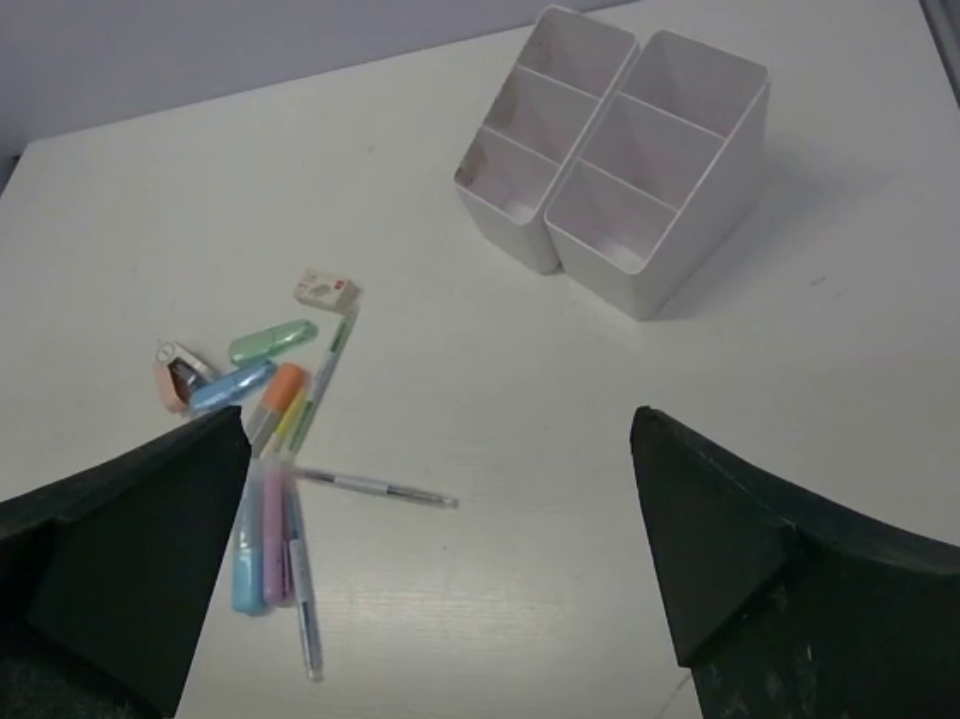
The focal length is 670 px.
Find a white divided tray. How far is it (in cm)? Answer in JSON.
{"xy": [575, 59], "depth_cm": 53.8}
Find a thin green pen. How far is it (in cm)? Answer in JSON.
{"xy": [339, 341], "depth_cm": 60.5}
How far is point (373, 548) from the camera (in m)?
0.505
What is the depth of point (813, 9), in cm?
61.1
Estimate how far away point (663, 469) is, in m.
0.126
